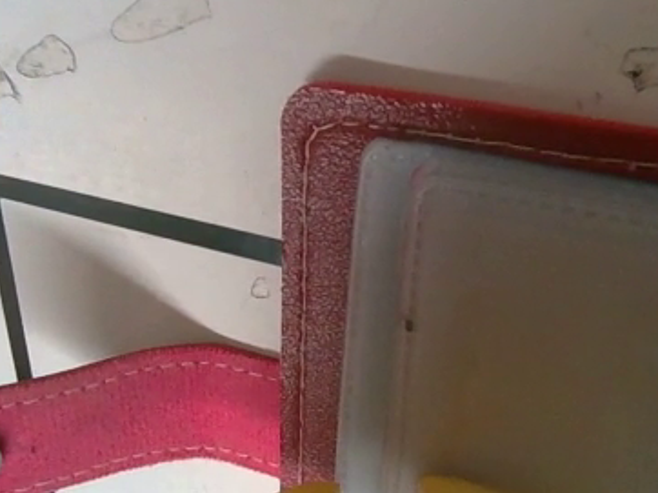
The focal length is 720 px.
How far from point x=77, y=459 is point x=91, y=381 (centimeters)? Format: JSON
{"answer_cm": 1.3}
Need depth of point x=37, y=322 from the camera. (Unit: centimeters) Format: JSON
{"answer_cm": 12.3}
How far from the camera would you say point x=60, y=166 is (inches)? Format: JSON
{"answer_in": 4.2}
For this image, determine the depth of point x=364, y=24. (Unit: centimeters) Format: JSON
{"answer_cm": 7.8}
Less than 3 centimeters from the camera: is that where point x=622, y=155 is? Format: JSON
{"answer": false}
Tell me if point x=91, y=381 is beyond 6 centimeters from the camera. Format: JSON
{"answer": true}
